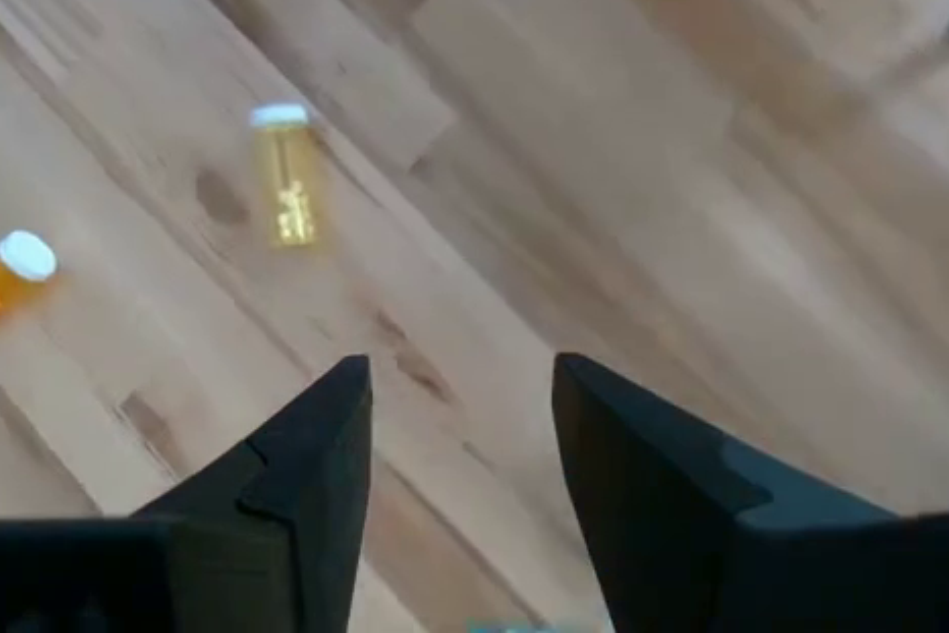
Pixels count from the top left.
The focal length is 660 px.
The yellow bottle located at <19, 267> lies to the gripper's left.
To be level with the yellow bottle located at <19, 267>, the gripper must still advance 200mm.
